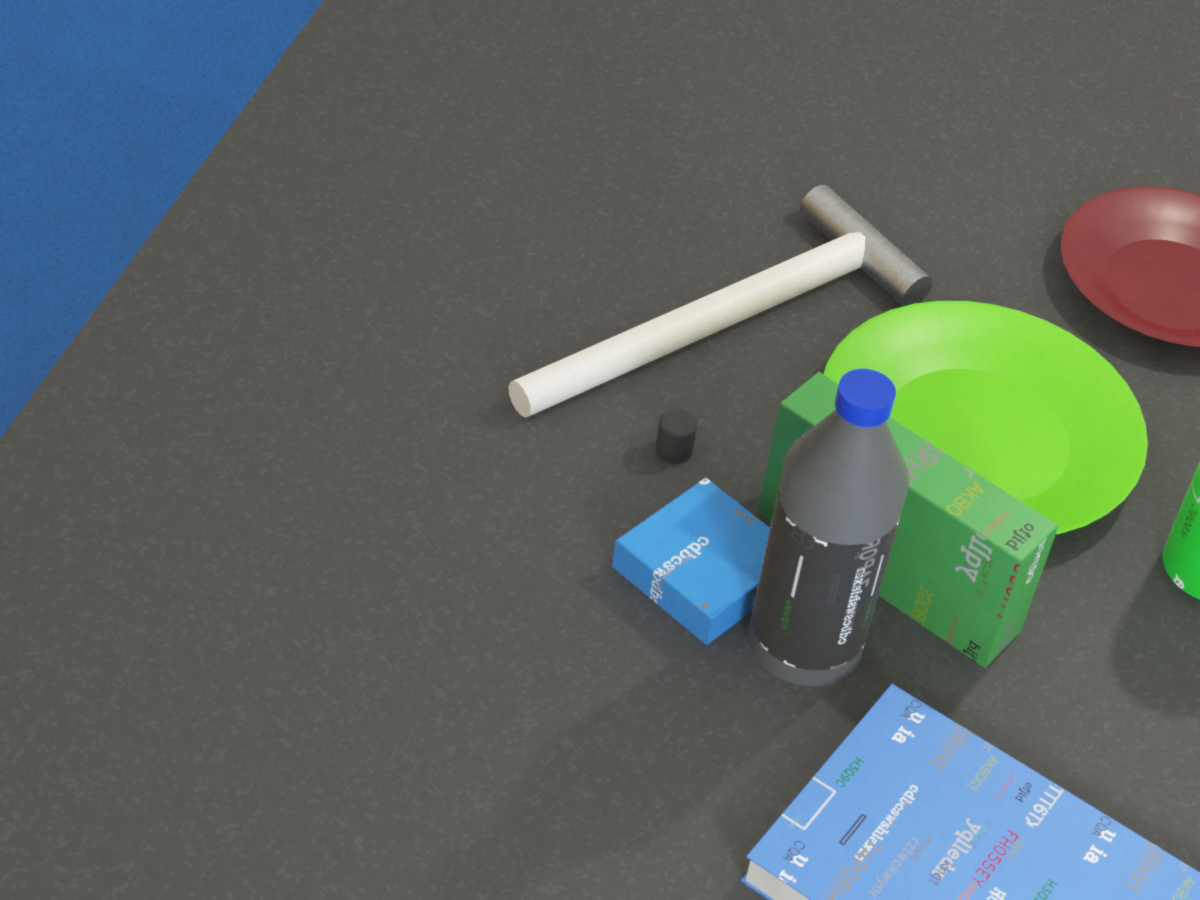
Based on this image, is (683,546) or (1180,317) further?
(1180,317)

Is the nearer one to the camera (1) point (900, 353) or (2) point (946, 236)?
(1) point (900, 353)

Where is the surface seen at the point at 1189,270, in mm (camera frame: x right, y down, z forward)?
(414, -126, 1532)

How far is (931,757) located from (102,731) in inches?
17.92

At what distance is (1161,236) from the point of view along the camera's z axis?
1553mm

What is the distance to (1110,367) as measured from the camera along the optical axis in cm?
142.8

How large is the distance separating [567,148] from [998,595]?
1.693ft

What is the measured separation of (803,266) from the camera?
1.469 m

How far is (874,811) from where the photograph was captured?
3.846 feet

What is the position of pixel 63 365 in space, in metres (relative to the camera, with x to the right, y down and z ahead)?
(-0.340, -0.054, 1.382)

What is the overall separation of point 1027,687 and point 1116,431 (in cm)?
21.4

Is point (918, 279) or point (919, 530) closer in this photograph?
point (919, 530)

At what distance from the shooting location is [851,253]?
1.486 metres

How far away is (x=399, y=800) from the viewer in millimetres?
1180

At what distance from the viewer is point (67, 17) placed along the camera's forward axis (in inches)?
104.37

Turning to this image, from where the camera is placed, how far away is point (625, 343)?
4.600 feet
